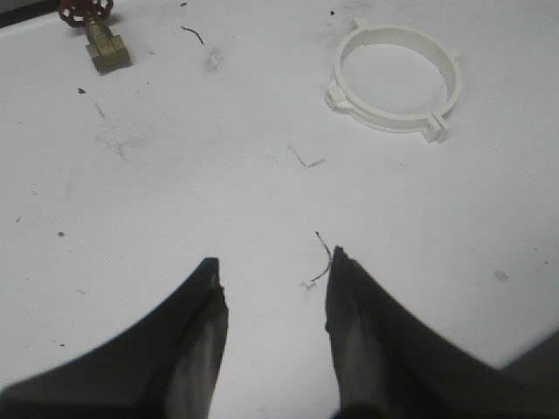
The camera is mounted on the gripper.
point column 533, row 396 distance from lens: 6.3 cm
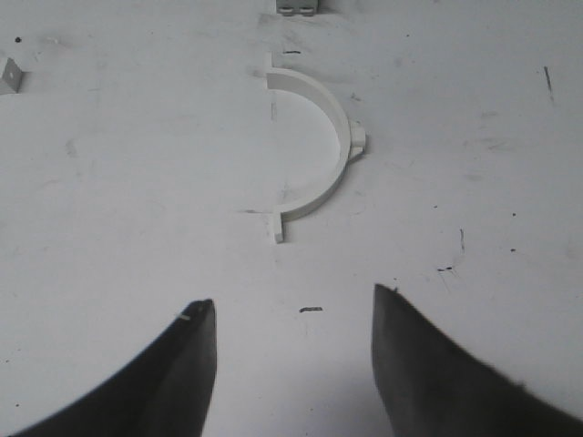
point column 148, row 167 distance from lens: 34.4 cm
